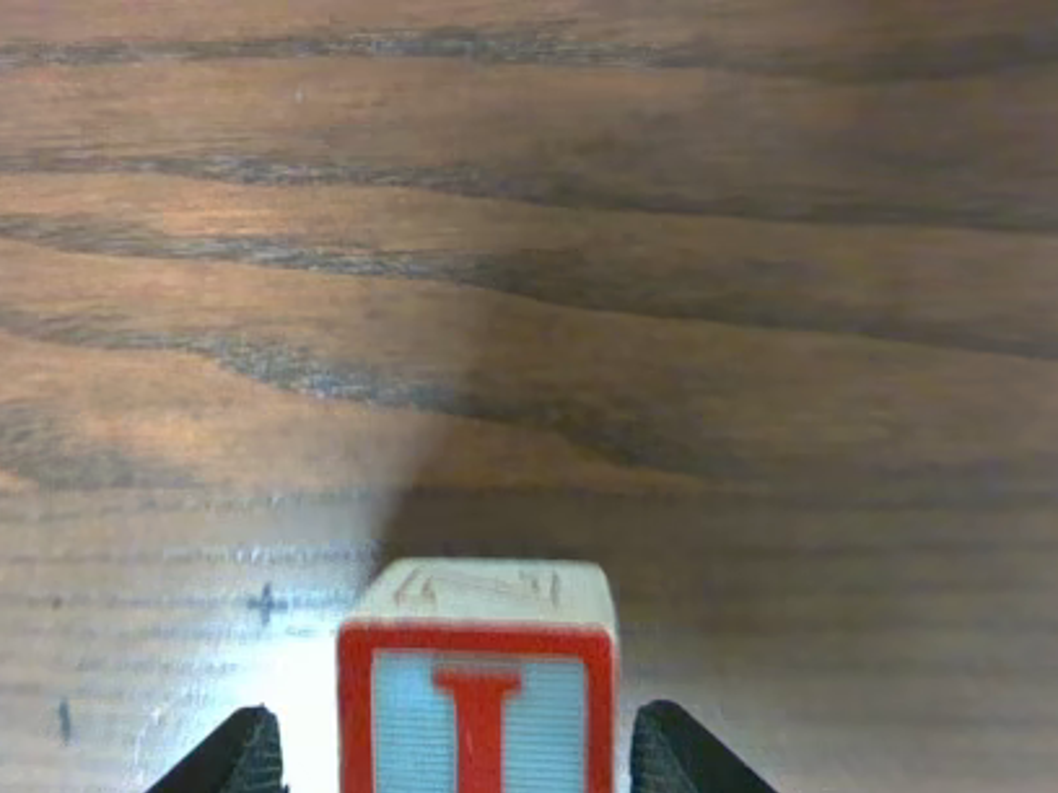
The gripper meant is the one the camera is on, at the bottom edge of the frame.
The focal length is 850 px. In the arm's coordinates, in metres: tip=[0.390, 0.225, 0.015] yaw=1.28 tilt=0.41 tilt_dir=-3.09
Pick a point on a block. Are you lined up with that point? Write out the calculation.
Block: pixel (481, 651)
Where the gripper would land: (444, 771)
Gap right in the picture ≈ 0.005 m
Gap up in the picture ≈ 0.016 m
Picture right, in the arm's axes = (cos(yaw), sin(yaw)) = (cos(1.28), sin(1.28)) = (0.287, 0.958)
Picture up, in the arm's axes = (-sin(yaw), cos(yaw)) = (-0.958, 0.287)
Move = gap right · picture right + gap up · picture up = 0.005 · (0.287, 0.958) + 0.016 · (-0.958, 0.287) = (-0.014, 0.009) m
Target = tip + move = (0.390, 0.225) + (-0.014, 0.009) = (0.376, 0.234) m
Length of the move = √((-0.014)² + 0.009²) = 0.017 m
Lined up (within 0.02 m)? 0.017 < 0.02, so yes
